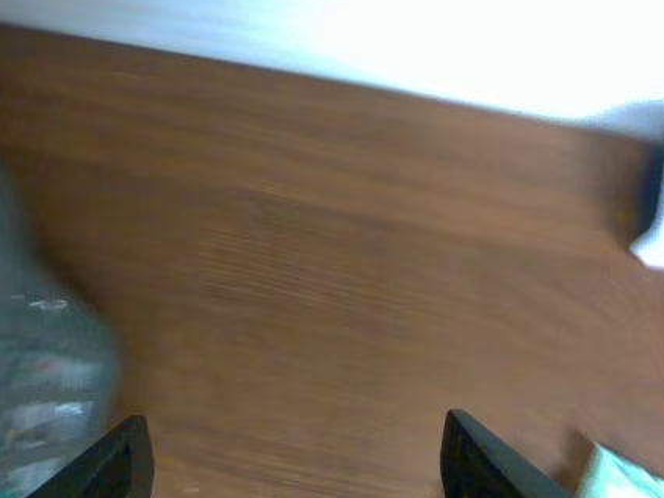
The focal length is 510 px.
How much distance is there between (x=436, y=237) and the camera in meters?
0.520

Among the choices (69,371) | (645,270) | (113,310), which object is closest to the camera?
(69,371)

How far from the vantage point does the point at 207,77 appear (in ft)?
1.870

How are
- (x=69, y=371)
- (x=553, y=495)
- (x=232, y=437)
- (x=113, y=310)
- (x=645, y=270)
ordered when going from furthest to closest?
(x=645, y=270) → (x=113, y=310) → (x=232, y=437) → (x=69, y=371) → (x=553, y=495)

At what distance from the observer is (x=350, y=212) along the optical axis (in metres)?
0.525

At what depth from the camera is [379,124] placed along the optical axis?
0.557 metres

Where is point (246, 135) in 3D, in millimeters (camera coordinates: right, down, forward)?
(-93, -123, 549)

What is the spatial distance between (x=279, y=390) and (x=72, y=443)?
0.180 meters

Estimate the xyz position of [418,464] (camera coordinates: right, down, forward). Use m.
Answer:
(0.077, 0.191, 0.451)

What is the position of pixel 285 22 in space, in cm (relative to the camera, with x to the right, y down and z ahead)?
(-4.7, -22.6, 50.9)

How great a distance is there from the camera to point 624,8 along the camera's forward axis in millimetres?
423

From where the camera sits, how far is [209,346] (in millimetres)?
476

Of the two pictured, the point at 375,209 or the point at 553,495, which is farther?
the point at 375,209

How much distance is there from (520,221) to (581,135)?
0.125 meters

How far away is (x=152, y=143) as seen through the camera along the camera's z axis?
1.781ft

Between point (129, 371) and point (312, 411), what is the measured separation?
17.6cm

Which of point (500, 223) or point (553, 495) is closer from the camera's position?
point (553, 495)

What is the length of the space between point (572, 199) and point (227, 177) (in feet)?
1.172

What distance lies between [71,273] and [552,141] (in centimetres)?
51.8

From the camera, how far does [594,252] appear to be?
0.520m

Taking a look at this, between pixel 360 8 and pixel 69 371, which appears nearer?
pixel 69 371

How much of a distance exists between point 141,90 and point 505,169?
40.7cm

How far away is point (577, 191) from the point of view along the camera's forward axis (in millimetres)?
540
